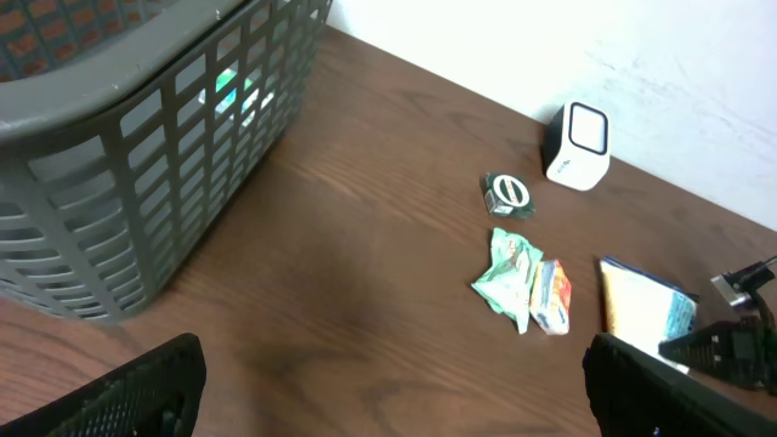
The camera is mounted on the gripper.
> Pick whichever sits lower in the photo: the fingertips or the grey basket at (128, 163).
the fingertips
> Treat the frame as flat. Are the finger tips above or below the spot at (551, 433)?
above
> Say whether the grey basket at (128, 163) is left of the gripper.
yes
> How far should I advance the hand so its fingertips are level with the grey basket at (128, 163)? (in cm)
approx. 10.4cm
